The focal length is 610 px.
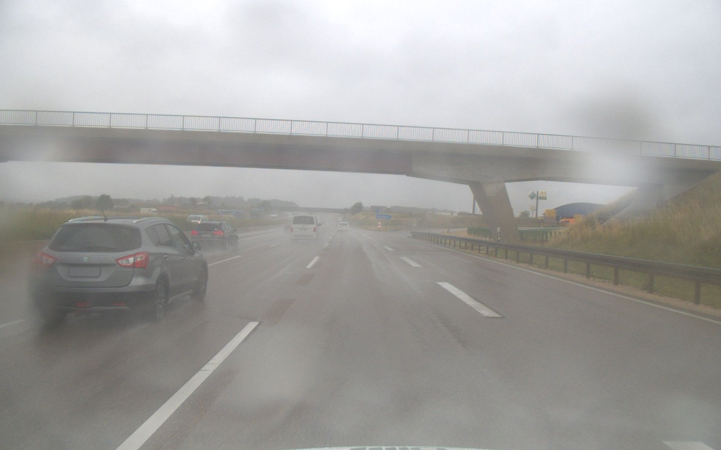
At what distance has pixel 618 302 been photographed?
12711 millimetres

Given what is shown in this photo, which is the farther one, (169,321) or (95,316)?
(169,321)

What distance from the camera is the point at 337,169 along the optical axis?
46.6 metres

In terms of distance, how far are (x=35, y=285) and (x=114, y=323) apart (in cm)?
94

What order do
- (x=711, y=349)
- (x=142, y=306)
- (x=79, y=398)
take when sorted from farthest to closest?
(x=711, y=349), (x=142, y=306), (x=79, y=398)

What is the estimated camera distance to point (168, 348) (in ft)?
24.2

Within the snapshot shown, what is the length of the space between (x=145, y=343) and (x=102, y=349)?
0.62m

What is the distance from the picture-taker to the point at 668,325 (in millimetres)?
9824

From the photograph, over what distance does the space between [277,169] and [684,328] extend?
1561 inches

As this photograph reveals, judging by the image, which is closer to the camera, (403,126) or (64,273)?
(64,273)

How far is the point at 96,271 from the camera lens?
706 centimetres

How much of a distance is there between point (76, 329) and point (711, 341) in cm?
817

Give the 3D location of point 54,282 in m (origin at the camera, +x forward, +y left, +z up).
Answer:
(6.88, 3.44, -0.61)

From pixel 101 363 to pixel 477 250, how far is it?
102 feet

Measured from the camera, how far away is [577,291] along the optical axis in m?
14.4

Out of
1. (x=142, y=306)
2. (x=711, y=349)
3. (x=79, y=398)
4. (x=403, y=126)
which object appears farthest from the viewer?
(x=403, y=126)

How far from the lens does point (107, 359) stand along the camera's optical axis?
692 centimetres

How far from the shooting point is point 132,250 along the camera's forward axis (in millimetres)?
7112

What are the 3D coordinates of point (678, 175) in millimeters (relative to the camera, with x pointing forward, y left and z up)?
(44272, -23267, 3468)

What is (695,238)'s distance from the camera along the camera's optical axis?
21025 mm

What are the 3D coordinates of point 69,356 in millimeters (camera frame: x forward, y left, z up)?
(6693, 3177, -1373)

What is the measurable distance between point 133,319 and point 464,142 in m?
37.3
